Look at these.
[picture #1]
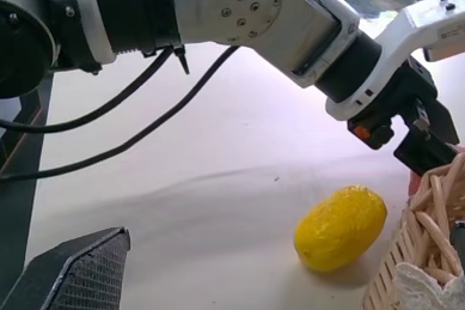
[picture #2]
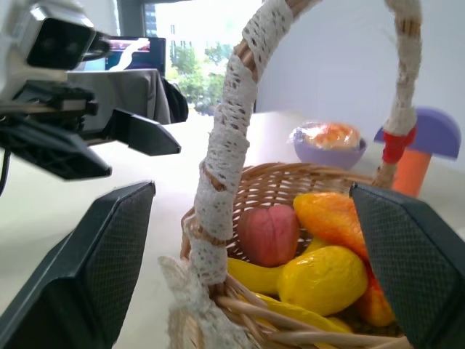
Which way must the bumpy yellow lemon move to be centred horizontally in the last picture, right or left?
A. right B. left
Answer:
B.
